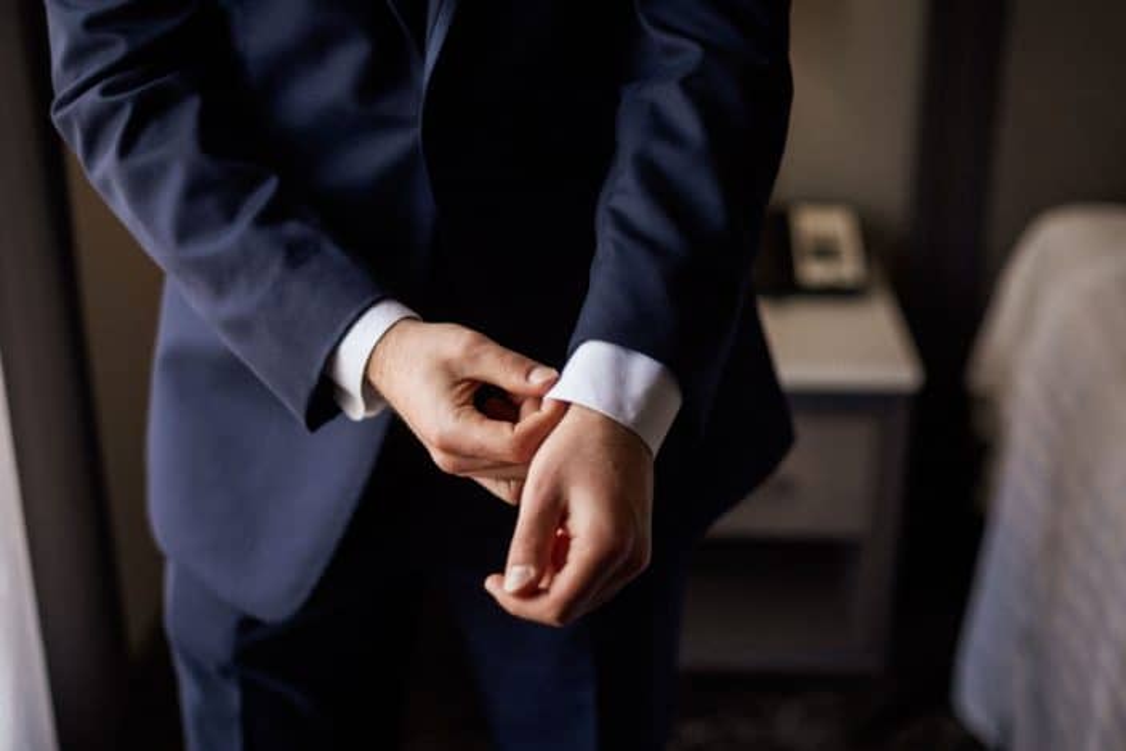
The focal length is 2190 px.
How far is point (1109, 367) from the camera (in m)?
2.62
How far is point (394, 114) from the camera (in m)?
1.82
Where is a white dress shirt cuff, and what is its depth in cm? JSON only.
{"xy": [622, 389], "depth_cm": 172.3}
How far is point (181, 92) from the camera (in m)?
1.79
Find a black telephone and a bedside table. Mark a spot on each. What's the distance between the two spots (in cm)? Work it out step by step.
Black telephone: at (811, 252), depth ≈ 314.1 cm
Bedside table: at (816, 502), depth ≈ 297.4 cm
Difference in the image plane ≈ 34.9 cm
Depth difference = 314.1 - 297.4 = 16.7 cm
Distance = sqrt(difference in the image plane^2 + depth difference^2) = sqrt(34.9^2 + 16.7^2) = 38.7 cm
